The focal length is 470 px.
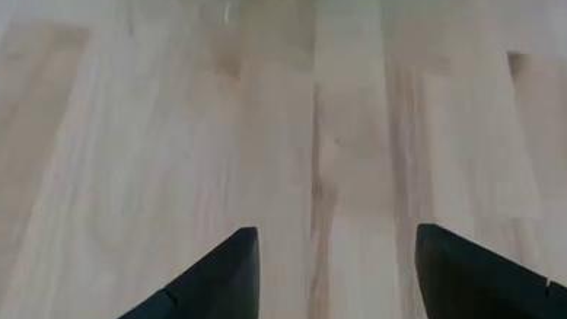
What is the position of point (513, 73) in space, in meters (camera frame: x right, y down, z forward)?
(0.162, -0.060, 0.328)

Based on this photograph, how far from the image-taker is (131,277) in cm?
22.5

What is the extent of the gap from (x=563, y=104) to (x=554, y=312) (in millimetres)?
308

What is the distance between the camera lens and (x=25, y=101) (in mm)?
260

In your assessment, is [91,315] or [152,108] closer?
[91,315]

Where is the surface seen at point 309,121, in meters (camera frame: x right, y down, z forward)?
(0.016, -0.022, 0.282)

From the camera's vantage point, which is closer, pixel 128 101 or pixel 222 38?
pixel 128 101

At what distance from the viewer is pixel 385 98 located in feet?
0.984

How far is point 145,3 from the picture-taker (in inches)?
12.06

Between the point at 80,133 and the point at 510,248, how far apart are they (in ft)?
0.808

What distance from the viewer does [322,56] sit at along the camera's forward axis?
309 millimetres

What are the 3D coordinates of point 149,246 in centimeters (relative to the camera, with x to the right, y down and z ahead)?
(-6.6, 4.3, 23.3)

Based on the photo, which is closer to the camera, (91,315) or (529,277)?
(529,277)

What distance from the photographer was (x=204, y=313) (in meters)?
0.066

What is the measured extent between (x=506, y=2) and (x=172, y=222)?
30.4 cm

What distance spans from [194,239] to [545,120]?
242 mm

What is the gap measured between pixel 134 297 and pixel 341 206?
0.378 feet

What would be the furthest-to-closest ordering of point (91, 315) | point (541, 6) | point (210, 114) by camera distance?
point (541, 6)
point (210, 114)
point (91, 315)

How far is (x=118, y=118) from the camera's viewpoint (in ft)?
0.866

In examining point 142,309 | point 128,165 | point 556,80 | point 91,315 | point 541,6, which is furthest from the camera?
point 541,6

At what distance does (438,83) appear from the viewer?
1.027ft

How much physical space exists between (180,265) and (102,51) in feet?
0.461

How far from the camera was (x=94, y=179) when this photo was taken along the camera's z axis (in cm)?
24.5
